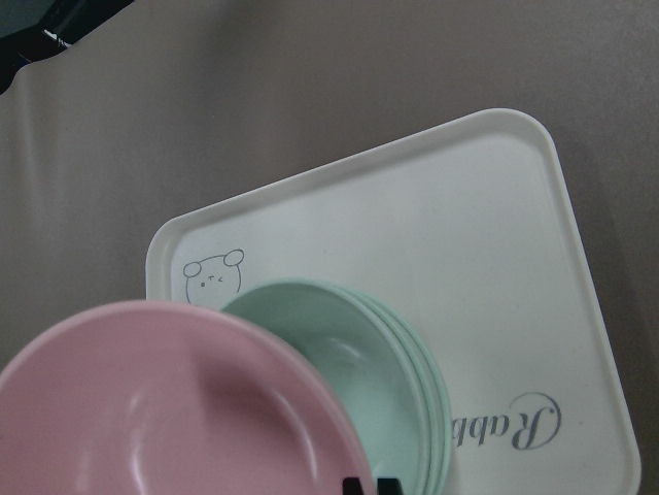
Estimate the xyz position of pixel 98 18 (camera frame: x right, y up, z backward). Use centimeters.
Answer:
(-25.6, 25.1, -52.3)

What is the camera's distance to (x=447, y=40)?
0.310 m

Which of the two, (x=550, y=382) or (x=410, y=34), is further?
(x=410, y=34)

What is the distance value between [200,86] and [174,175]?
0.081 meters

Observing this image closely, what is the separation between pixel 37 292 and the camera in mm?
468

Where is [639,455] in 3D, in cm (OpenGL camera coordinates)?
(14.6, -9.9, -22.3)

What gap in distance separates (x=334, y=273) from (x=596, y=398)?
0.163 meters

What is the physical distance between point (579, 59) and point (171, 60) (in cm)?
33.8

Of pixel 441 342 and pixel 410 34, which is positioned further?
pixel 410 34

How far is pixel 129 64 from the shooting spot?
0.466 meters

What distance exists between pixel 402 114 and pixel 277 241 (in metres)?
0.123

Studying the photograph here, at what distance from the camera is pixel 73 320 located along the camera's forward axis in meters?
0.182

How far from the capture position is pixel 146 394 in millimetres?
201

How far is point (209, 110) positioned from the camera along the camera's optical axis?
402 millimetres

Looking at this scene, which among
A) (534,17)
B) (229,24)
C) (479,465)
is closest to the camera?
(479,465)

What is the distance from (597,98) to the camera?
0.261 metres

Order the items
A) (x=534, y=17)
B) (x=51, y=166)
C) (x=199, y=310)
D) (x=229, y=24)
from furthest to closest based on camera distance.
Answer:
(x=51, y=166)
(x=229, y=24)
(x=534, y=17)
(x=199, y=310)

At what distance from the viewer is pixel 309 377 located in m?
0.201

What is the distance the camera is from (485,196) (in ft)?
0.914

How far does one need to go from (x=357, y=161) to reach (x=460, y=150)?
0.220 feet

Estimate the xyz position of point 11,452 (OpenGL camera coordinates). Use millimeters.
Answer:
(-123, -79, -182)

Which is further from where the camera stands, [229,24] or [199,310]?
[229,24]

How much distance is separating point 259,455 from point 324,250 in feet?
0.500
